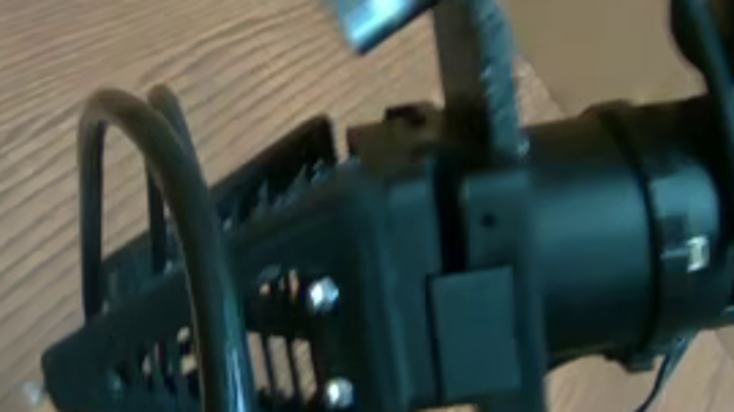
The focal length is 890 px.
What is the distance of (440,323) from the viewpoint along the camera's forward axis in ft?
0.559

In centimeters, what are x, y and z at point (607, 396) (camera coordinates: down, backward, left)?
(15.3, -72.2, -18.9)

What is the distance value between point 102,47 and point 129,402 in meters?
0.370

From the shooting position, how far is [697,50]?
0.645ft

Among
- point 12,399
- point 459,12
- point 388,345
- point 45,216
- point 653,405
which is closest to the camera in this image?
point 388,345

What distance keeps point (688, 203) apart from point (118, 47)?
396mm

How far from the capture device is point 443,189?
17.6cm

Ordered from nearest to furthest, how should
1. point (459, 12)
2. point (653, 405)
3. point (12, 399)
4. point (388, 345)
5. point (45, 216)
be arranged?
point (388, 345) < point (459, 12) < point (12, 399) < point (45, 216) < point (653, 405)

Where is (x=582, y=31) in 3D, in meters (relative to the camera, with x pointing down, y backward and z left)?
(-0.157, -0.868, -0.193)

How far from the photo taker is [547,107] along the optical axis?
881 mm

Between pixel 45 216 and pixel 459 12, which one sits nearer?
pixel 459 12

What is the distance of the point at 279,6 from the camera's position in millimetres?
654

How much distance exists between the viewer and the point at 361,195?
0.164 metres

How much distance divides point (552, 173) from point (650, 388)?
25.10 inches

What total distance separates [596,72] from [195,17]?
437 mm

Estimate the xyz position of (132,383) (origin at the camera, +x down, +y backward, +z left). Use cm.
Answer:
(3.7, -18.1, 5.0)

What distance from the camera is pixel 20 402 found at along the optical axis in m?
0.369

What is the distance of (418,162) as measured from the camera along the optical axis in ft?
0.579

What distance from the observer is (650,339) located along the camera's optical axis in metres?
0.208

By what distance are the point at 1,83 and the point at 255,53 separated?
0.201 metres

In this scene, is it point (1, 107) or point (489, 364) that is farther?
point (1, 107)

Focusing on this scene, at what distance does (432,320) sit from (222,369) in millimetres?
82

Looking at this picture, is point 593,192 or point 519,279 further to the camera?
point 593,192
